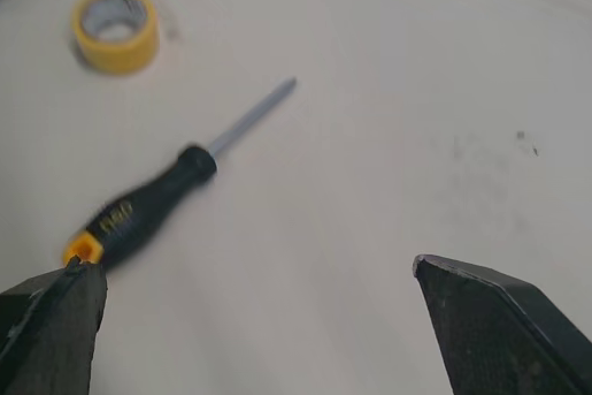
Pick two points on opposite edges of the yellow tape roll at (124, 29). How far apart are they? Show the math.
Physical size ≈ 4.2 cm
Opposite edges: (74, 29), (158, 29)
Size in the image = 158 − 74 = 84 px
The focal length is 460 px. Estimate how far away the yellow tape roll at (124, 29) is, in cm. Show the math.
Distance from the camera = focal length × physical size ÷ size in the image = 460 × 4.2 ÷ 84 = 23.0 cm
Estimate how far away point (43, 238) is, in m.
0.20
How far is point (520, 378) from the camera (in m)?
0.07
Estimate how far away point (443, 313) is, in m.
0.09
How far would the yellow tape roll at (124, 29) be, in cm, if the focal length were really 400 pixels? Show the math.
Distance from the camera = focal length × physical size ÷ size in the image = 400 × 4.2 ÷ 84 = 20.0 cm
